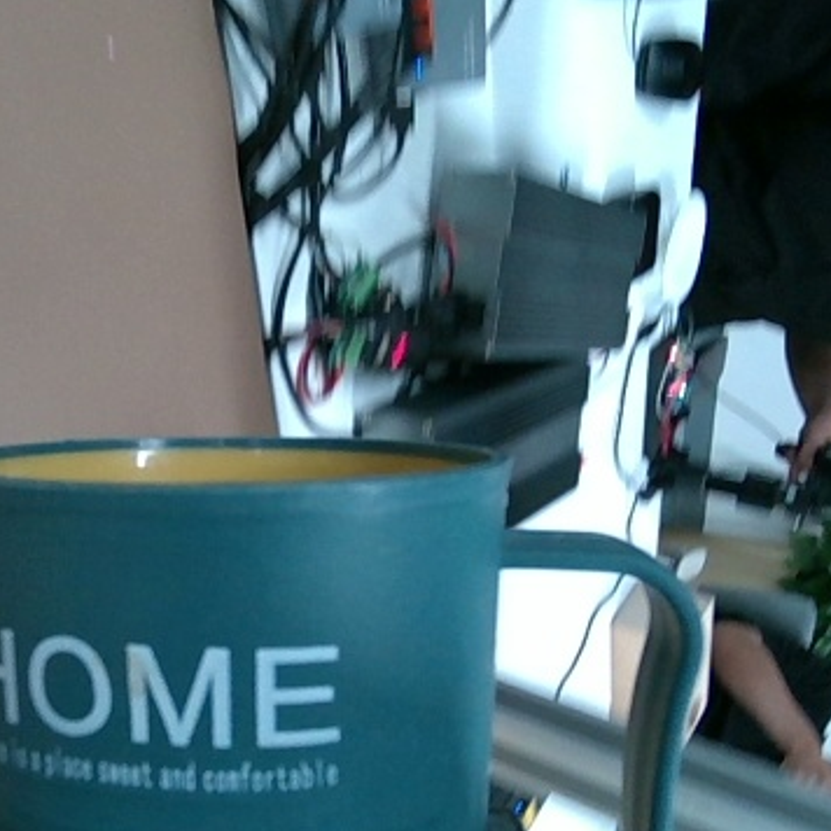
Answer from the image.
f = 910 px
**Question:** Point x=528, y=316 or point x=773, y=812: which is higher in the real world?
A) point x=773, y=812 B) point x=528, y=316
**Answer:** A)

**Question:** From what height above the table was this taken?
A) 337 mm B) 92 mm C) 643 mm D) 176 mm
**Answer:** A)

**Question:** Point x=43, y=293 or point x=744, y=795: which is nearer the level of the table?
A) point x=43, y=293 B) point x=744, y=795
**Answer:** A)

